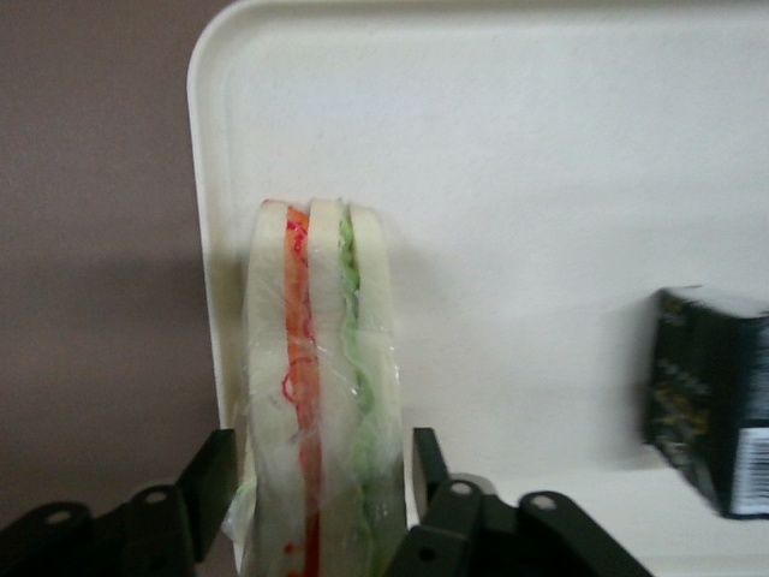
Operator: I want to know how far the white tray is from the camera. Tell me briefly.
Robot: Close to 193 mm.
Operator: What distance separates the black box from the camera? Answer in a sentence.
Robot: I'd estimate 167 mm.
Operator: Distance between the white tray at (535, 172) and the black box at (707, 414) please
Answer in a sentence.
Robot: I'd say 111 mm.
